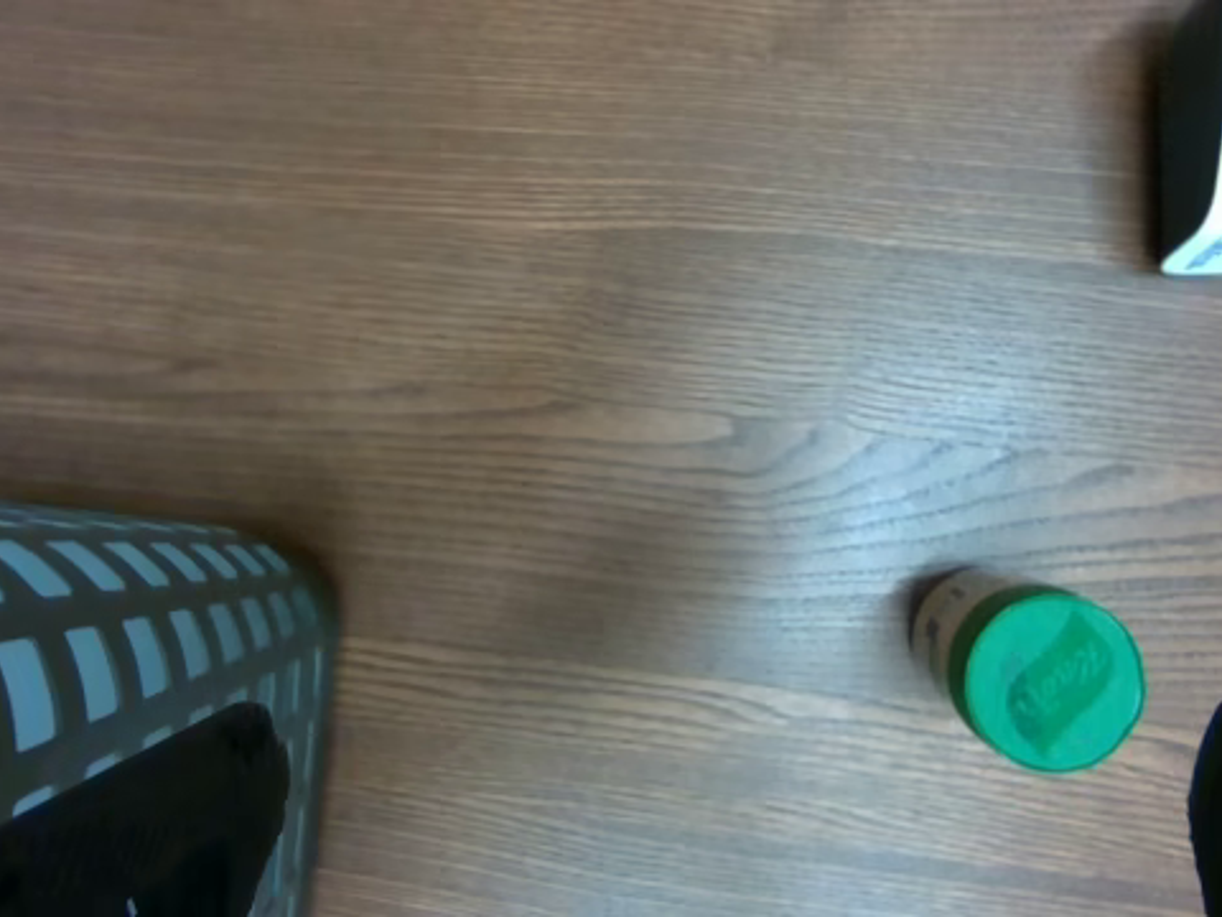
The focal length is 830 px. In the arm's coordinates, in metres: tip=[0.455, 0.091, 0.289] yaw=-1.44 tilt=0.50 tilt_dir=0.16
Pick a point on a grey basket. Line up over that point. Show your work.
Grey basket: at (77, 627)
Going straight down, the gripper lands at: (694, 560)
Gap right in the image ≈ -0.149 m
Gap up in the image ≈ -0.004 m
Image right, in the arm's axes = (cos(yaw), sin(yaw)) = (cos(-1.44), sin(-1.44)) = (0.130, -0.991)
Image up, in the arm's axes = (-sin(yaw), cos(yaw)) = (0.991, 0.130)
Move = gap right × image right + gap up × image up = -0.149 × (0.130, -0.991) + (-0.004) × (0.991, 0.130) = (-0.023, 0.147) m
Goal = tip + move = (0.455, 0.091) + (-0.023, 0.147) = (0.432, 0.238) m
Distance to move = √((-0.023)² + 0.147²) = 0.149 m
Lined up before the move (within 0.02 m)? 0.149 ≥ 0.02, so no
